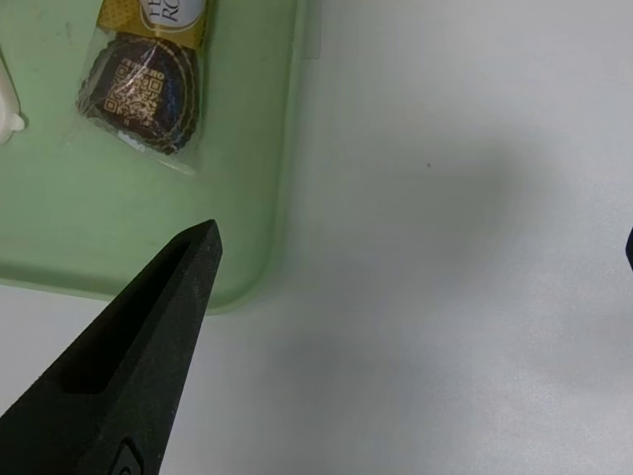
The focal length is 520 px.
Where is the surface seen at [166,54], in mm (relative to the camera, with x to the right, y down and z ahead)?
(-54, -67, 200)

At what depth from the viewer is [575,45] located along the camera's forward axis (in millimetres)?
196

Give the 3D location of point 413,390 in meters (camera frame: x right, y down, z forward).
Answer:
(0.042, 0.066, 0.218)

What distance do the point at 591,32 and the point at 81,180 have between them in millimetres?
226

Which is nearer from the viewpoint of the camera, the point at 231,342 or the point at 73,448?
the point at 73,448

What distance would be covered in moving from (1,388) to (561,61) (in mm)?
294

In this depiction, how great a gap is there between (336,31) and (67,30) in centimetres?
12.0

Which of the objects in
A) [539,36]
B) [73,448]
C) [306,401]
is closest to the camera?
[73,448]

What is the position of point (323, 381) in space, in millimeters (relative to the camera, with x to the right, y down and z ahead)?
(4, 63, 227)

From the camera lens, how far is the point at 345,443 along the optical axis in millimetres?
226

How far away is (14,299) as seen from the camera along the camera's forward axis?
26.0cm

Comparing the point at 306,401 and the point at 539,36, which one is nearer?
the point at 539,36

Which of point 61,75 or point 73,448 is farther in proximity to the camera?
point 61,75

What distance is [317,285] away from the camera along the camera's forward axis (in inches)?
8.88

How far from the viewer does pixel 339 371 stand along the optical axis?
0.225 m

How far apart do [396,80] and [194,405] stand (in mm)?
170

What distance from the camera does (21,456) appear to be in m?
0.064

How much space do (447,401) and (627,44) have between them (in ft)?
0.531

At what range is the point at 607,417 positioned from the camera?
0.199m

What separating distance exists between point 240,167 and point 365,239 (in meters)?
0.062

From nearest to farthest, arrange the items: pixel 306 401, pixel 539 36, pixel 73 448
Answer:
pixel 73 448
pixel 539 36
pixel 306 401

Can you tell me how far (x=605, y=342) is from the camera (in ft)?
0.649

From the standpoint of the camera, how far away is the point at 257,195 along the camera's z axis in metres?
0.228
